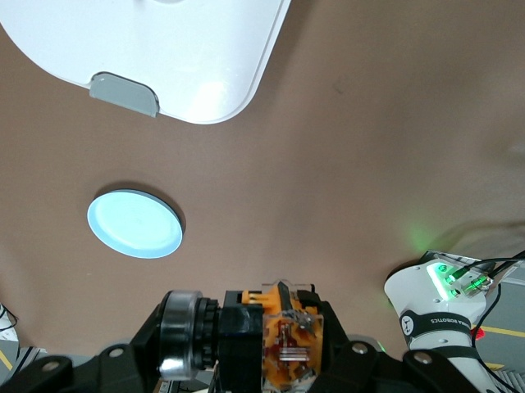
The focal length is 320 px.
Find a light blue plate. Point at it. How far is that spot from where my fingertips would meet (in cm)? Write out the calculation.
Where the fingertips would meet: at (243, 313), depth ≈ 16.4 cm
Light blue plate: at (130, 220), depth ≈ 63.8 cm
Forward = object depth − fingertip depth = 63.8 − 16.4 = 47.4 cm
Right of the fingertips ≈ -26.0 cm
Down from the fingertips ≈ -1.4 cm
Total distance = √(forward² + right² + down²) = √(47.4² + (-26.0)² + (-1.4)²) = 54.1 cm
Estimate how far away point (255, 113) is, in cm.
48.2
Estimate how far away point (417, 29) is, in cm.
40.0
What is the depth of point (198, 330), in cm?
12.4
